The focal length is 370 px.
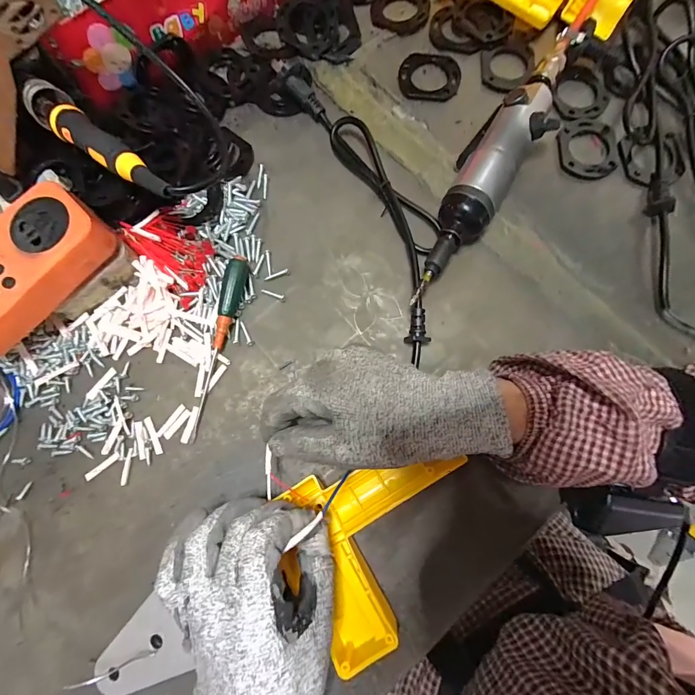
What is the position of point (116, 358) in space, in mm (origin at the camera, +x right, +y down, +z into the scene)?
(-190, 9, 304)

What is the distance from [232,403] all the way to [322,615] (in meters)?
0.16

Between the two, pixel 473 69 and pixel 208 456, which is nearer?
pixel 208 456

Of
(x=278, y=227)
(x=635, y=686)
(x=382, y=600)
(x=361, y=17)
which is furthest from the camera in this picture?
(x=361, y=17)

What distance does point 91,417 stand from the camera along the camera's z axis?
0.963 feet

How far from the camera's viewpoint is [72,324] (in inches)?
11.94

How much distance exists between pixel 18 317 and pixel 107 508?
0.15 m

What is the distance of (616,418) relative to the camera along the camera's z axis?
0.19m

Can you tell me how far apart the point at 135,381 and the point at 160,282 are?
8.3cm

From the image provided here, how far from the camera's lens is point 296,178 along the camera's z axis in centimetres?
33.6

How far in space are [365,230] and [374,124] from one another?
10.7 centimetres

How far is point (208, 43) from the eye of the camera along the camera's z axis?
1.162ft

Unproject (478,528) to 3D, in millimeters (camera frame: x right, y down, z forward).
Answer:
(96, 132, 272)

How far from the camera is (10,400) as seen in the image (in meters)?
0.30

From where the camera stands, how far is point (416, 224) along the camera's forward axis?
1.087ft

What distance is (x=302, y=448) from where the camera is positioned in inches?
9.25

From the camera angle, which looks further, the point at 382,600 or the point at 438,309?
the point at 438,309

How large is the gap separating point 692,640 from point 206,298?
48.8 centimetres

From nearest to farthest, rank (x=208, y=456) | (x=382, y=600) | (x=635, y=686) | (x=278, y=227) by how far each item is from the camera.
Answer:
(x=635, y=686) → (x=382, y=600) → (x=208, y=456) → (x=278, y=227)

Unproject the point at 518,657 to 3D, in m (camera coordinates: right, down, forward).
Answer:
(0.119, 0.216, 0.259)

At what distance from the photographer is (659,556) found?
0.90m

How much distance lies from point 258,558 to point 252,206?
0.27 metres

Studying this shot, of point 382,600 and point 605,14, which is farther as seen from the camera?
point 605,14
